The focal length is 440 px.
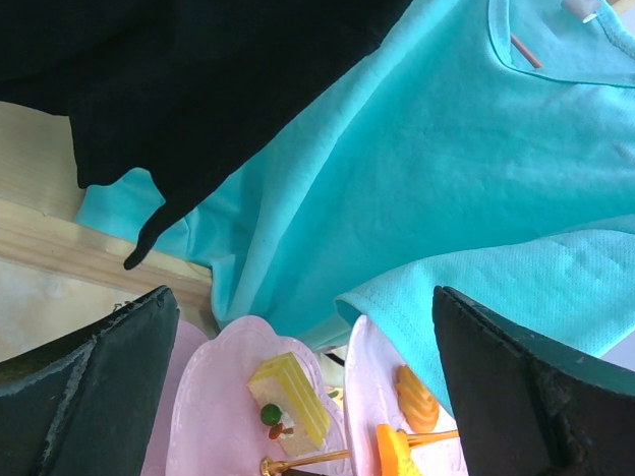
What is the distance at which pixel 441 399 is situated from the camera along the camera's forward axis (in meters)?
0.22

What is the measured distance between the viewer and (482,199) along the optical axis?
0.29 metres

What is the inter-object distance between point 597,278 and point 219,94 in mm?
229

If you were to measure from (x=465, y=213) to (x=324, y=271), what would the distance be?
0.13 m

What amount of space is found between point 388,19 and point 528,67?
14.3 centimetres

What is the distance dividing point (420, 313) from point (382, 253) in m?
0.10

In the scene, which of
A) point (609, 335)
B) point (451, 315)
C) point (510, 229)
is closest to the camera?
point (451, 315)

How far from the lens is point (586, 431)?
0.225 feet

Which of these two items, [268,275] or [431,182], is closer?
[431,182]

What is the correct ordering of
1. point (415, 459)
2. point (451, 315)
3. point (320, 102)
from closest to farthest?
point (451, 315) → point (415, 459) → point (320, 102)

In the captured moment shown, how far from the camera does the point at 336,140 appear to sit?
0.37 m

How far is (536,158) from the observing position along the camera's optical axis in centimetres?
26.9

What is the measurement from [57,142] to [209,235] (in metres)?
0.16

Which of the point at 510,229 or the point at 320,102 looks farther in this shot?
the point at 320,102

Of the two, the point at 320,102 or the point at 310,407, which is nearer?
the point at 310,407

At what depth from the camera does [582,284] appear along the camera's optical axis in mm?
221

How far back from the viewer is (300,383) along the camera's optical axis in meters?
0.32

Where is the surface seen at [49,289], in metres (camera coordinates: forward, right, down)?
(0.329, -0.206, 0.039)

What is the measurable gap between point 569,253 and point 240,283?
262mm

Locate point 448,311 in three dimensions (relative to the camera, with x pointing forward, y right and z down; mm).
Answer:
(133, 39, 22)

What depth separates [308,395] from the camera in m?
0.32

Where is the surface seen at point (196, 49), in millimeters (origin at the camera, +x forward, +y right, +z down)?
(239, -67, -104)

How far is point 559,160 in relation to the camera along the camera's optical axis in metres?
0.26
